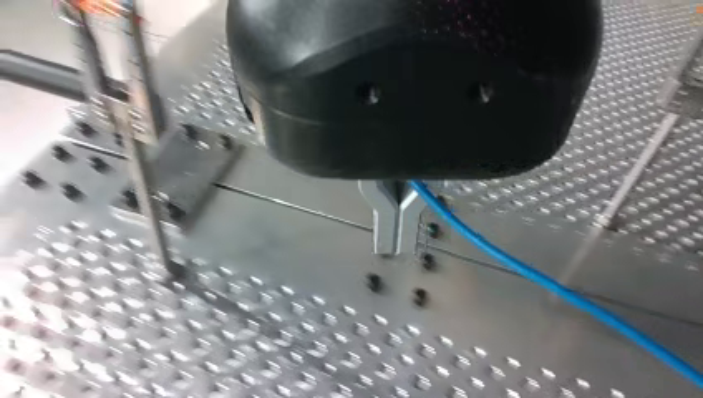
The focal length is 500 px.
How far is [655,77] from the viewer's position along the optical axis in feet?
1.869

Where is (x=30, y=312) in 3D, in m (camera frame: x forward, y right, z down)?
(0.280, -0.180, 0.057)

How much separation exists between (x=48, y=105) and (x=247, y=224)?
0.266m

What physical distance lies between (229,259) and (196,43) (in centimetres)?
26.4

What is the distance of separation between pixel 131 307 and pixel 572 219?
1.041 feet

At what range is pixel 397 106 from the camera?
0.081 metres

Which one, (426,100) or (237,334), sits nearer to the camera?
(426,100)

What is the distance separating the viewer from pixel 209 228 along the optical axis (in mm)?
337

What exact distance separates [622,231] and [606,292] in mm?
69

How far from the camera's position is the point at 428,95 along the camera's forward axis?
0.259 ft

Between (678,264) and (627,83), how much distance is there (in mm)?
258

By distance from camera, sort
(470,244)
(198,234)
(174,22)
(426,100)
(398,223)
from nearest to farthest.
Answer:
(426,100) → (398,223) → (198,234) → (470,244) → (174,22)

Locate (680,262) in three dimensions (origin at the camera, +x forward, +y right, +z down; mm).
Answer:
(374, 240, 39)

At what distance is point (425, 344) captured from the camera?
0.298 meters

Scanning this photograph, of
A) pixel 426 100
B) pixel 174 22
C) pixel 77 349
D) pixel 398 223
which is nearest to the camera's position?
pixel 426 100

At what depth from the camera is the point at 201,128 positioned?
15.76 inches

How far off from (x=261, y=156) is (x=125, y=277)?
13.7 centimetres

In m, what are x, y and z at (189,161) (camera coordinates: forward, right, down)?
(0.373, -0.123, -0.036)

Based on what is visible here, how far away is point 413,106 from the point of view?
0.265 feet

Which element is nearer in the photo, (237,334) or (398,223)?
(398,223)

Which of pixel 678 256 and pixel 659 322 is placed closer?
pixel 659 322

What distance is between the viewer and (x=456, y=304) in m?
0.321

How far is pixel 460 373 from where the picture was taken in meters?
0.288
